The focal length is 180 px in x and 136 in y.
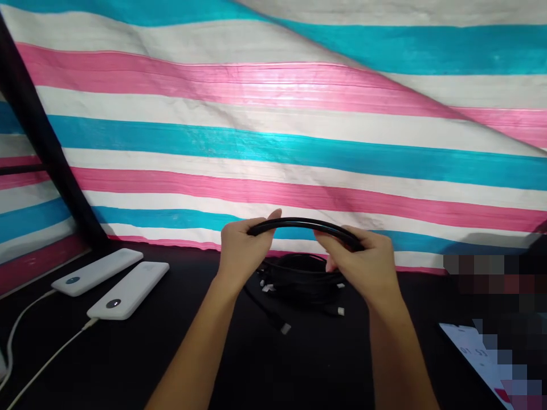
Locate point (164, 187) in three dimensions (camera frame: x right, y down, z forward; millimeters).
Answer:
(-259, -56, 425)

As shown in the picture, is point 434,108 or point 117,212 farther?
point 117,212

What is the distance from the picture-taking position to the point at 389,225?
0.47 metres

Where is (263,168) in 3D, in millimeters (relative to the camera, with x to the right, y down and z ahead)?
(-21, -104, 385)

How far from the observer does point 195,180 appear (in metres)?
0.41

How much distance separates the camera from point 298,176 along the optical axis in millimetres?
400

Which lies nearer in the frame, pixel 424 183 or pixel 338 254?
pixel 338 254

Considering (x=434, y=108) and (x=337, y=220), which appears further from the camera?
(x=337, y=220)

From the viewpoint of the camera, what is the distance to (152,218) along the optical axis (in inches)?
19.26

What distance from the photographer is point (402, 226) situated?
0.46 m

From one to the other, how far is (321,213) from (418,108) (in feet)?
0.96

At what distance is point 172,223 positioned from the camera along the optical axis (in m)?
0.50

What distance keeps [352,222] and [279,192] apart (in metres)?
0.21

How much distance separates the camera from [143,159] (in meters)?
0.39

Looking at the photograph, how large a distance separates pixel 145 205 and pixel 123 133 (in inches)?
8.73

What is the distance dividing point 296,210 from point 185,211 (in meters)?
0.29

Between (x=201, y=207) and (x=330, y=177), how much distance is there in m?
0.33

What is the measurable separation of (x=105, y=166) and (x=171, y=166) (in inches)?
6.05

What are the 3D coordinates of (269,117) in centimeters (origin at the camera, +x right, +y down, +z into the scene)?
(-0.8, -22.4, 34.6)

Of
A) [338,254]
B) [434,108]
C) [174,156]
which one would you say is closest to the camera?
[338,254]

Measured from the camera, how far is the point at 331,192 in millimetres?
411

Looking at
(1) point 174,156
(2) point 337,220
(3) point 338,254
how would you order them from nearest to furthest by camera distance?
(3) point 338,254 < (1) point 174,156 < (2) point 337,220

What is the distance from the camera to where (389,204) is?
1.382 ft
